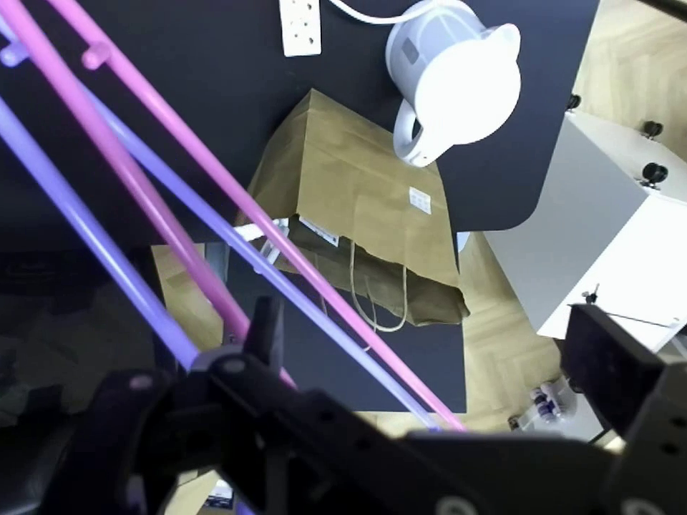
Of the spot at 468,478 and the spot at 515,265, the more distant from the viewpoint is the spot at 515,265.
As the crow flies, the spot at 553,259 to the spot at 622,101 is 0.62 metres.
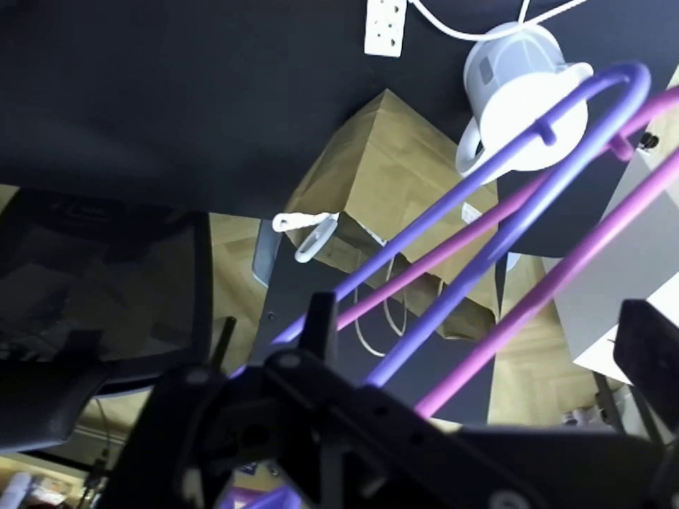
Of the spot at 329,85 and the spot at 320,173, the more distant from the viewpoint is the spot at 329,85.
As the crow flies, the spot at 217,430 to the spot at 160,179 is 0.87 metres.
